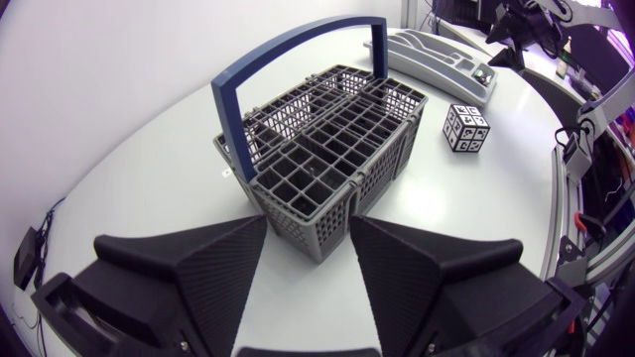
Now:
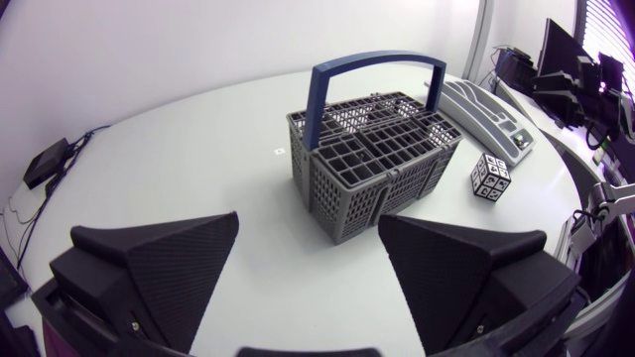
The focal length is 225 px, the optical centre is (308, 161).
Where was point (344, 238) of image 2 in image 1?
[325, 255]
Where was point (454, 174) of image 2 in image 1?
[426, 136]
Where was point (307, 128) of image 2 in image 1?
[233, 156]
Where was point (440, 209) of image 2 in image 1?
[421, 181]
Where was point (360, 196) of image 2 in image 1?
[326, 218]
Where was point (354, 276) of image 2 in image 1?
[350, 291]
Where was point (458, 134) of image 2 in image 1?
[421, 96]
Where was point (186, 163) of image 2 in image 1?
[141, 217]
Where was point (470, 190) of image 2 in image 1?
[448, 148]
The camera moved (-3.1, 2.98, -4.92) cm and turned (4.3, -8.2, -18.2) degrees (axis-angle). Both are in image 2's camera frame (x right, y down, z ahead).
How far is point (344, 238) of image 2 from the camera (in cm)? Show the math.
Same point in image 1: (325, 255)
Lens distortion: small
Corrected for the turn = (325, 255) rotated by (-4.3, 8.2, 18.2) degrees = (324, 282)
Disparity in y = 282 - 238 = 44 px
Pixels from centre = 282 - 161 = 121 px
Depth = (focal length * move down - pixels from centre * move ahead) / disparity = (225 * 2.98 - 121 * (-4.92)) / 44 = (670.5 - (-595.32)) / 44 = 1265.82 / 44 = 28.8 cm
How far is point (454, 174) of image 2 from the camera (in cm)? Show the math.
Same point in image 1: (426, 136)
Lens distortion: too large to triangulate
Depth by eye ~ 37.8 cm
